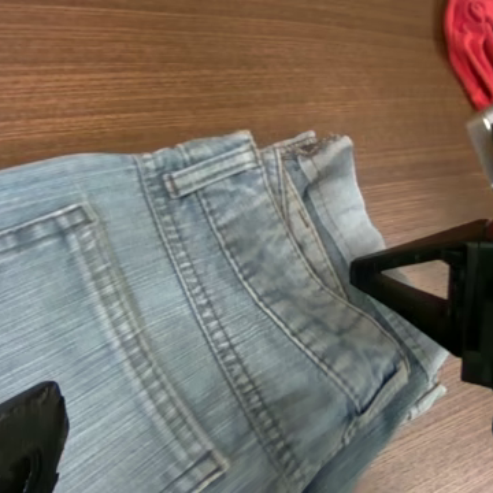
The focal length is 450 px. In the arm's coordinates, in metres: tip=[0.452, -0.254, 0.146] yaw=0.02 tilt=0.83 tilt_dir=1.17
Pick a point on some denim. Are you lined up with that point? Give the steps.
Denim: pixel (129, 275)
Spot straight below the gripper: (158, 386)
Offset right in the image: about -0.020 m
Offset up in the image: about 0.055 m
Image right, in the arm's axes = (cos(yaw), sin(yaw)) = (cos(0.02), sin(0.02)) = (1.000, 0.020)
Image up, in the arm's axes = (-sin(yaw), cos(yaw)) = (-0.020, 1.000)
Move = offset right * image right + offset up * image up = -0.020 * (1.000, 0.020) + 0.055 * (-0.020, 1.000) = (-0.021, 0.055) m
New position = tip + move = (0.452, -0.254) + (-0.021, 0.055) = (0.431, -0.199) m
Distance to move = sqrt((-0.021)^2 + 0.055^2) = 0.059 m
Lined up (within 0.02 m)? 0.059 >= 0.02, so no
